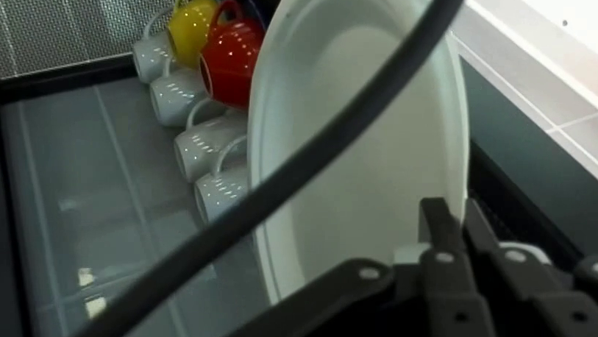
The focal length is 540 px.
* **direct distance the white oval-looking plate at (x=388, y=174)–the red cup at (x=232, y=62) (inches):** 13
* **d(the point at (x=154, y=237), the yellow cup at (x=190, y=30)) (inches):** 9
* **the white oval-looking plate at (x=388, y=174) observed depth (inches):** 8
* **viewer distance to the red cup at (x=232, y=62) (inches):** 20
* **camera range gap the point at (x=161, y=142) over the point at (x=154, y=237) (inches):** 4
